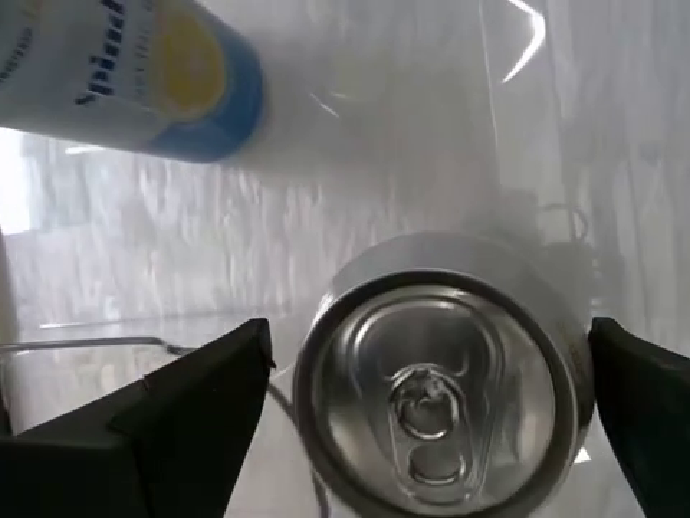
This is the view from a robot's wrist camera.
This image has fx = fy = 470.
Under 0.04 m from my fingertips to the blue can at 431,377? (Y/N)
Y

